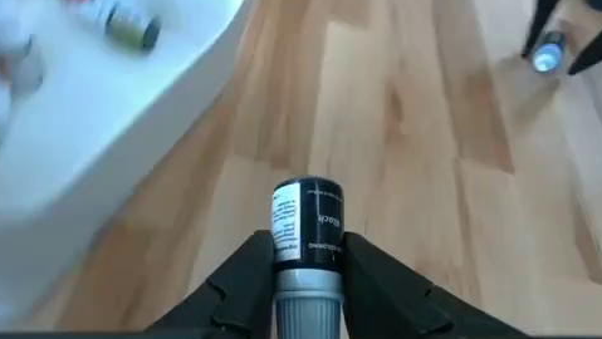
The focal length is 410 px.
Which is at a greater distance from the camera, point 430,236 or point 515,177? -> Point 515,177
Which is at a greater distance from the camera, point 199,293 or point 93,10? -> Point 93,10
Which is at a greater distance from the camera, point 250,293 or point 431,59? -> Point 431,59
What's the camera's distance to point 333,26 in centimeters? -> 30.4 centimetres
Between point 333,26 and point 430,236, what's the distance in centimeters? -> 16.9 centimetres
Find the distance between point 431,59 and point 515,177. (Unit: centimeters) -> 10.8 centimetres
